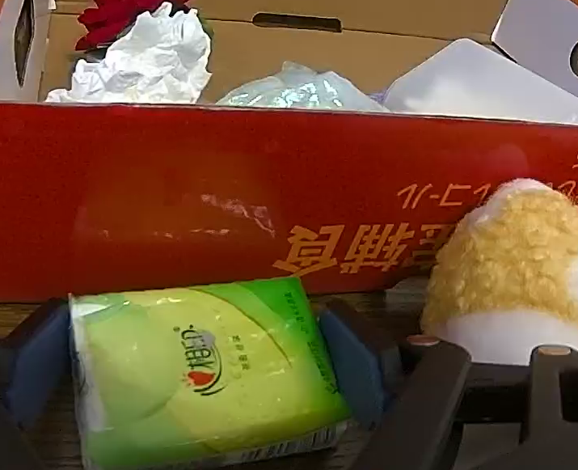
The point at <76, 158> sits 13.3 centimeters from the camera.
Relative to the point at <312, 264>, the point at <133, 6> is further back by 6.8 centimeters.
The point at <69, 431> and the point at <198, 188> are 7.0 centimeters apart.
